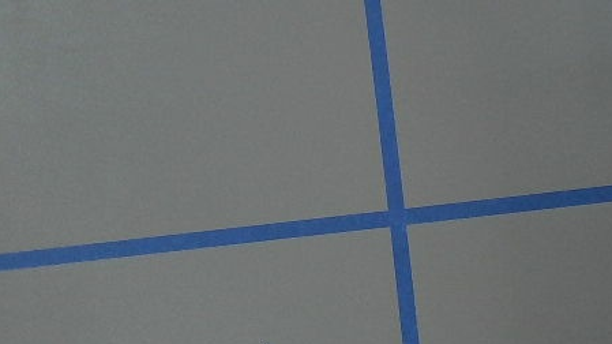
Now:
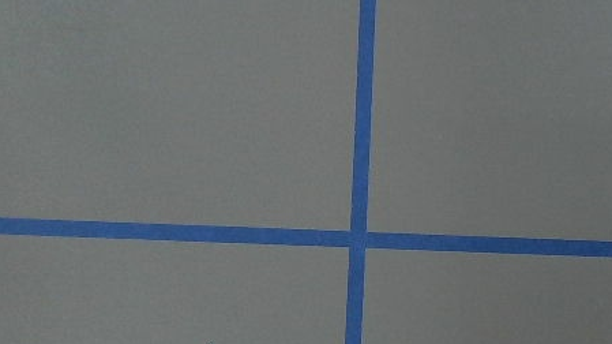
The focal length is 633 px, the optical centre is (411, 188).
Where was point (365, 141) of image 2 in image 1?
[390, 117]
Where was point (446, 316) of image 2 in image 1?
[498, 280]
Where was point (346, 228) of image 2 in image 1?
[384, 208]
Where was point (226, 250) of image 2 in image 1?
[267, 248]
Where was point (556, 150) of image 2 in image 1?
[583, 97]
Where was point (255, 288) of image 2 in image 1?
[302, 282]
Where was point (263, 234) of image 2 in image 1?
[302, 226]
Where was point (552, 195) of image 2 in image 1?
[586, 143]
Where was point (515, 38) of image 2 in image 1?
out of view
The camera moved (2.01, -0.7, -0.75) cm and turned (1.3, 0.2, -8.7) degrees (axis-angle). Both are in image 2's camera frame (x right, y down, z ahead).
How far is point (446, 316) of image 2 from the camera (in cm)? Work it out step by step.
Match in image 1: (498, 280)
Lens distortion: small
With the camera's turn undone = (498, 280) rotated by (-1.3, -0.2, 8.7) degrees = (480, 307)
Shift in x = 480 − 446 = 34 px
Pixels from centre = 480 − 411 = 69 px
Depth = (focal length × move right − pixels from centre × move ahead) ÷ shift = (633 × 2.01 − 69 × (-0.75)) ÷ 34 = (1272.33 − (-51.75)) ÷ 34 = 1324.08 ÷ 34 = 38.9 cm
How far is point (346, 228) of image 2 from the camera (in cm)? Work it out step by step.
Match in image 1: (384, 208)
Lens distortion: small
With the camera's turn undone = (384, 208) rotated by (-1.3, -0.2, 8.7) degrees = (378, 218)
Shift in x = 378 − 346 = 32 px
Pixels from centre = 378 − 411 = -33 px
Depth = (focal length × move right − pixels from centre × move ahead) ÷ shift = (633 × 2.01 − (-33) × (-0.75)) ÷ 32 = (1272.33 − 24.75) ÷ 32 = 1247.58 ÷ 32 = 39.0 cm
